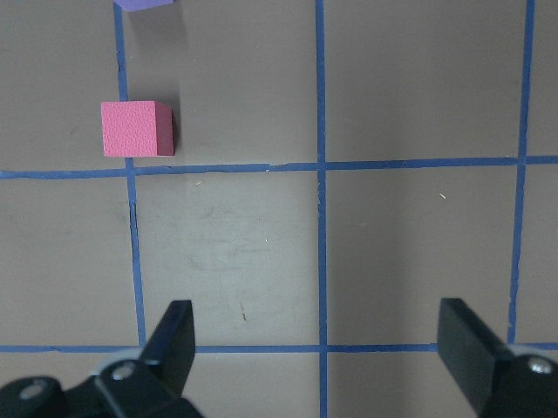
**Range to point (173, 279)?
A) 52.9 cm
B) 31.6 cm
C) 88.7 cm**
A

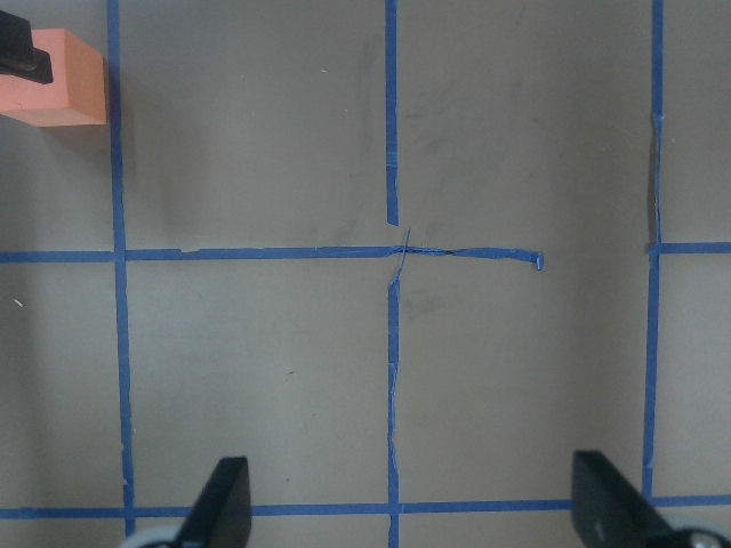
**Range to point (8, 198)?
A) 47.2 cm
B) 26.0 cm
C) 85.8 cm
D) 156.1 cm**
A

